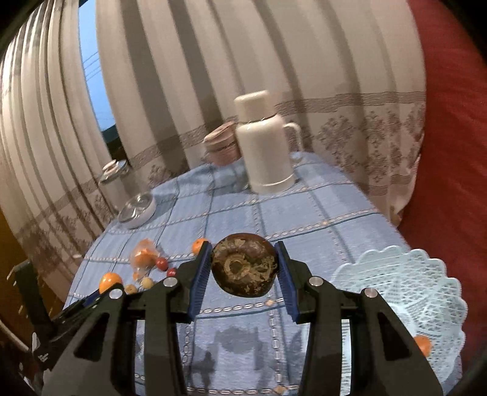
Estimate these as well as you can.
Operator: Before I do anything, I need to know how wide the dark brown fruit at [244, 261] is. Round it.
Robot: Approximately 4 centimetres.
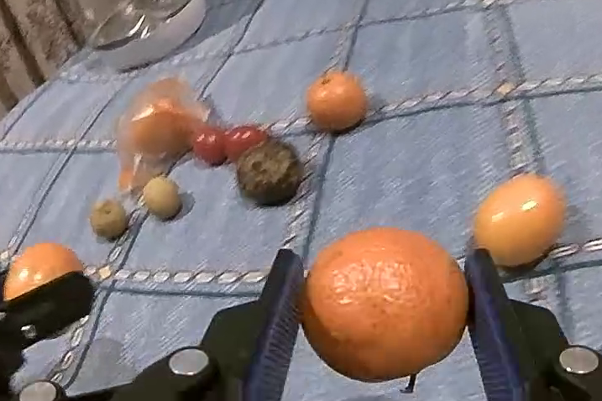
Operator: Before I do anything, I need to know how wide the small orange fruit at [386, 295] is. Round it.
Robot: Approximately 3 centimetres.
